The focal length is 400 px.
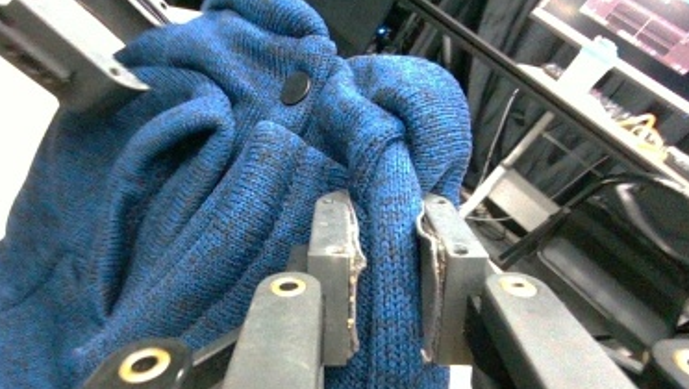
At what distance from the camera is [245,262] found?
10.1cm

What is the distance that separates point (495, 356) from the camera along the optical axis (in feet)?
0.215

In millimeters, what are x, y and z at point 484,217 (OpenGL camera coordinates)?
(679, -113, -1952)

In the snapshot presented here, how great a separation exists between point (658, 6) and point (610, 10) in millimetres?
133

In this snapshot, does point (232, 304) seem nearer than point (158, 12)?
Yes

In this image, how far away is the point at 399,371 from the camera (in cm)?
8.3

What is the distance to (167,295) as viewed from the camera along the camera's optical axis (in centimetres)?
9.8

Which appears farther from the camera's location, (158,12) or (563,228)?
(563,228)

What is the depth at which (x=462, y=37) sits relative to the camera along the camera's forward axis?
1.038 m

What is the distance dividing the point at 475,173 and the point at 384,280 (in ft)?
7.166

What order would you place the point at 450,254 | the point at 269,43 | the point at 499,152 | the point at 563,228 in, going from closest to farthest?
1. the point at 450,254
2. the point at 269,43
3. the point at 563,228
4. the point at 499,152

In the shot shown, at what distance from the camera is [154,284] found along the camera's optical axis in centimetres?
10.9

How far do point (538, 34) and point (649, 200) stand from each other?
1.155 metres

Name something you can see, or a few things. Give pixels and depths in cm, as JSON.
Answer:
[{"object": "button", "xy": [295, 87], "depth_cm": 14.1}, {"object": "lit monitor", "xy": [667, 15], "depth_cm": 131.1}]

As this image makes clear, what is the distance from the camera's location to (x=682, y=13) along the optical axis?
1291 millimetres

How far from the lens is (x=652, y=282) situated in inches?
43.05

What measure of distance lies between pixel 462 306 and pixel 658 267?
1.311 metres

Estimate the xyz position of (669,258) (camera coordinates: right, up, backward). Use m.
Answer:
(0.847, -0.167, -1.036)
